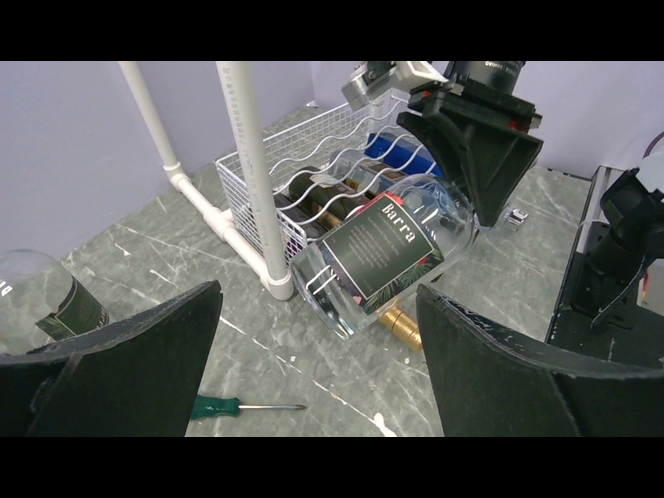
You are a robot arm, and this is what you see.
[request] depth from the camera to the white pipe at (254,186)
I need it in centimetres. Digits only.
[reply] 34.1
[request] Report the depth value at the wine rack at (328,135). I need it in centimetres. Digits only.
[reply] 58.8
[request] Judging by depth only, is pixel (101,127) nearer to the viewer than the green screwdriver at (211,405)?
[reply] No
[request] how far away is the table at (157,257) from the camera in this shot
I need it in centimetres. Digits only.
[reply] 56.1
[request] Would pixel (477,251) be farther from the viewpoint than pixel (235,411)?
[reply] Yes
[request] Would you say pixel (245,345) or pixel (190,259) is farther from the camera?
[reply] pixel (190,259)
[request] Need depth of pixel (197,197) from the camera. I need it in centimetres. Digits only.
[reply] 62.4
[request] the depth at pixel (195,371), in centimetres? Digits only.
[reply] 12.3
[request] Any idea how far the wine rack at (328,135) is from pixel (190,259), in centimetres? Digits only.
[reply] 31.5
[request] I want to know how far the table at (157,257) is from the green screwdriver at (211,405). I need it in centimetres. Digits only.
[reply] 29.3
